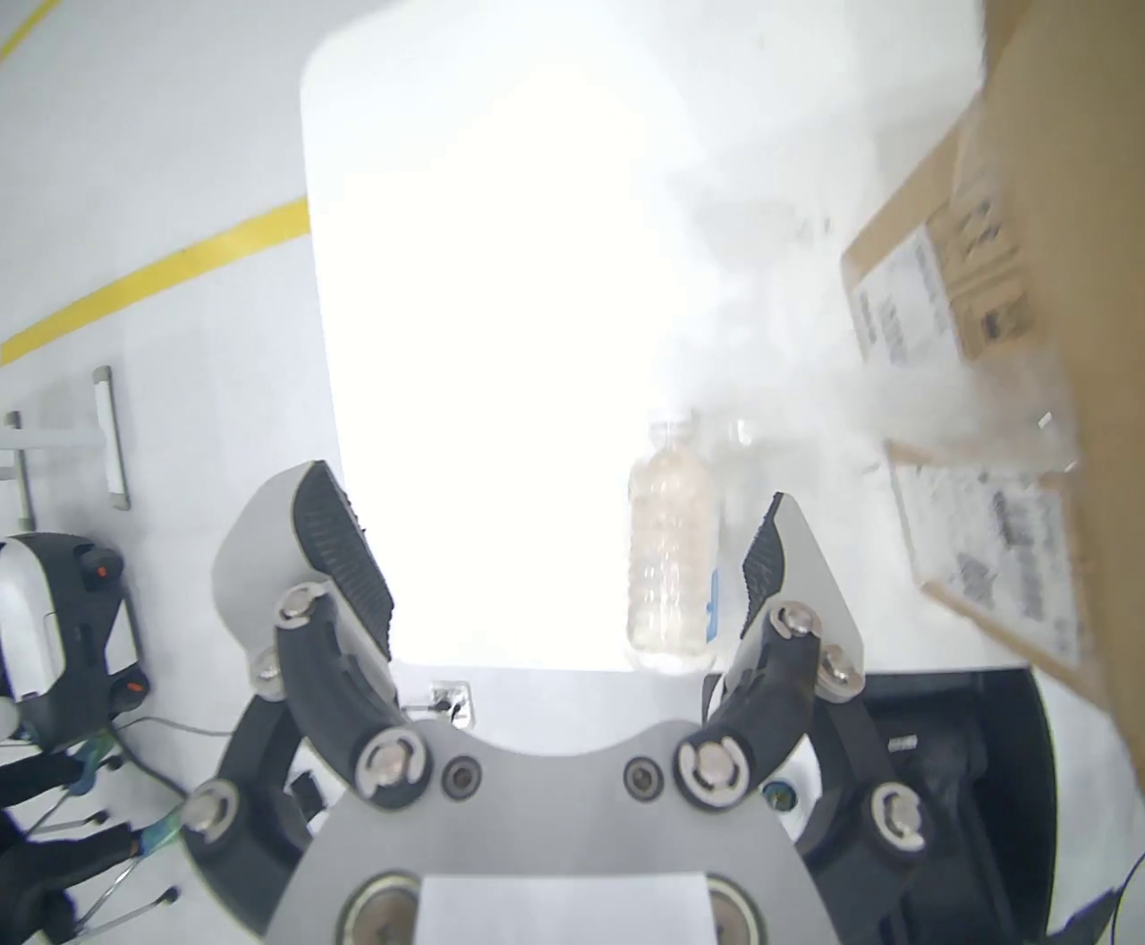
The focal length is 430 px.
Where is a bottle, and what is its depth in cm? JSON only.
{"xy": [674, 540], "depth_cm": 32.5}
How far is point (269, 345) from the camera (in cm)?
115.1
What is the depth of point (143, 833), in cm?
133.0
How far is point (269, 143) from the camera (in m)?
1.088
